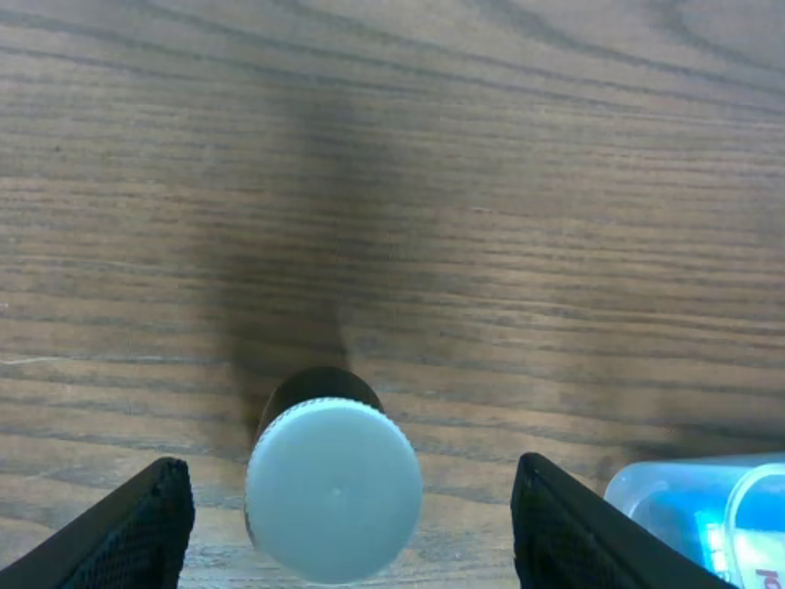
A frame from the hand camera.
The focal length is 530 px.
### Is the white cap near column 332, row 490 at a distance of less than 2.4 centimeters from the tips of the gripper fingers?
Yes

